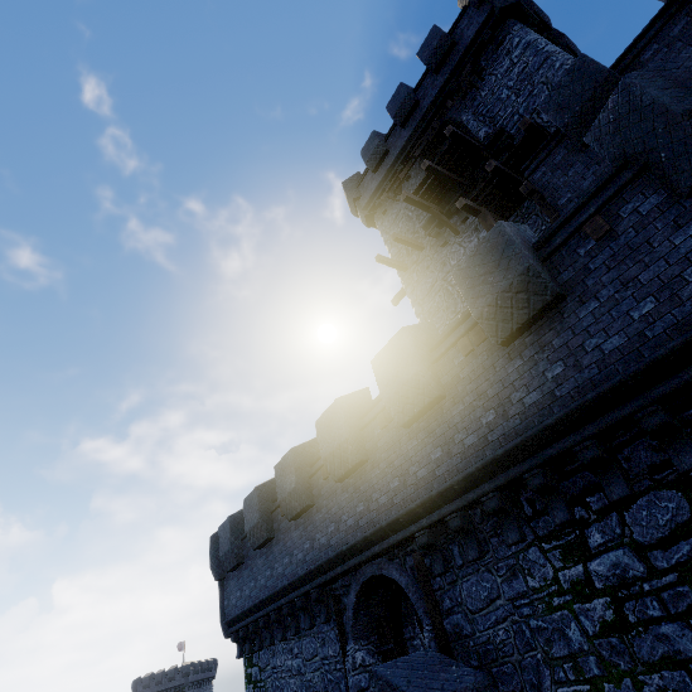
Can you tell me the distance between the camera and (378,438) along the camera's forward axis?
9.91 metres

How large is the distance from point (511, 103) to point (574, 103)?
6.17 m

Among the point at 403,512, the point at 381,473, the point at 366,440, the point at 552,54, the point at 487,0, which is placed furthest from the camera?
the point at 487,0

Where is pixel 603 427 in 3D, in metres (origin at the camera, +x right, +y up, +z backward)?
(3.71, -1.17, -5.72)

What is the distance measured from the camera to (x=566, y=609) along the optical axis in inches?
242

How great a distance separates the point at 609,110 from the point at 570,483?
19.0 ft

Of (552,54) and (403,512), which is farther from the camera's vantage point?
(552,54)

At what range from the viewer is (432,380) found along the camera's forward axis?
8.31m

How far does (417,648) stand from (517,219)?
13.3m

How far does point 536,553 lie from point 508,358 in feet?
10.8

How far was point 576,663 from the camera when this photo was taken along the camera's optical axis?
5.91 m

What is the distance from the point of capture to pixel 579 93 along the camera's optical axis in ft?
30.2

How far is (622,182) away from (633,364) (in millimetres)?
2721

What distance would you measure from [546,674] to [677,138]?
794 cm

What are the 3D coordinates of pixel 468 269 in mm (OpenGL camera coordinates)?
(2336, 1463, -7578)

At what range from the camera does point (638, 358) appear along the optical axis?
17.7ft

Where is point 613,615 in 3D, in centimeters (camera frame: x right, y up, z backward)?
(377, -379, -561)

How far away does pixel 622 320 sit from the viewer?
18.5 feet

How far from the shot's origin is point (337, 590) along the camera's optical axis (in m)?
11.2

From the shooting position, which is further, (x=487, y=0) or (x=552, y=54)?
(x=487, y=0)

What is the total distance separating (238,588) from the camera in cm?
1574

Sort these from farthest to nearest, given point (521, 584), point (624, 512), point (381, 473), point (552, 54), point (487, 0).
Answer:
point (487, 0) > point (552, 54) > point (381, 473) > point (521, 584) > point (624, 512)

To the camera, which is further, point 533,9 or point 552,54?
point 533,9
